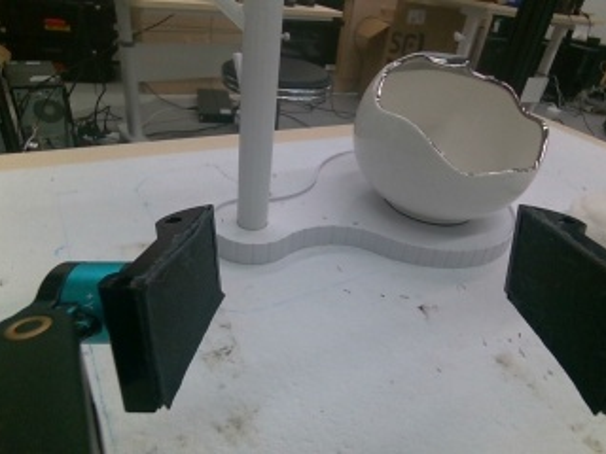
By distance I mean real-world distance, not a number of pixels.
What is the direct line distance between the spot at pixel (156, 120) and the spot at pixel (485, 335)? Reply in plain English. Answer: The distance separating the spot at pixel (156, 120) and the spot at pixel (485, 335) is roughly 220.2 cm.
Which sits in front relative to the camera, the spot at pixel (156, 120) or the spot at pixel (404, 381)? Reply in plain English. Answer: Between the spot at pixel (404, 381) and the spot at pixel (156, 120), the nearer to the camera turns out to be the spot at pixel (404, 381).
What is the Euclidean distance between the spot at pixel (105, 99) and the spot at pixel (404, 381)? Reply in plain English. Answer: Straight-line distance, the spot at pixel (105, 99) to the spot at pixel (404, 381): 238.3 cm.
which one is more distant the spot at pixel (415, 405) or the spot at pixel (485, 335)
Reply in plain English. Answer: Of the pair the spot at pixel (415, 405) and the spot at pixel (485, 335), the one farther out is the spot at pixel (485, 335).
closer to camera: the spot at pixel (196, 176) or the spot at pixel (105, 99)? Reply in plain English. Answer: When the spot at pixel (196, 176) and the spot at pixel (105, 99) are compared by distance to the camera, the closer is the spot at pixel (196, 176).
